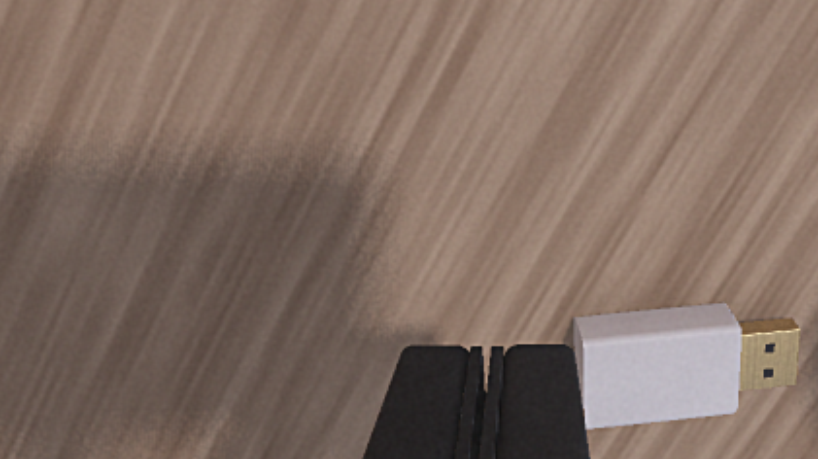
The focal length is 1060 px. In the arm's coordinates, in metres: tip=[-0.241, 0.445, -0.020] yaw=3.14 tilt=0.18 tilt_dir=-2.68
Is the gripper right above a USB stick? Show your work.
USB stick: at (679, 362)
Where the gripper would land: (457, 190)
Offset right in the image ~ 0.037 m
Offset up in the image ~ -0.031 m
Image right, in the arm's axes = (cos(yaw), sin(yaw)) = (cos(3.14), sin(3.14)) = (-1.000, 0.002)
Image up, in the arm's axes = (-sin(yaw), cos(yaw)) = (-0.002, -1.000)
Move = offset right * image right + offset up * image up = 0.037 * (-1.000, 0.002) + (-0.031) * (-0.002, -1.000) = (-0.037, 0.031) m
New position = tip + move = (-0.241, 0.445) + (-0.037, 0.031) = (-0.278, 0.476) m
Length of the move = sqrt((-0.037)**2 + 0.031**2) = 0.048 m
Lined up (within 0.02 m)? 0.048 >= 0.02, so no
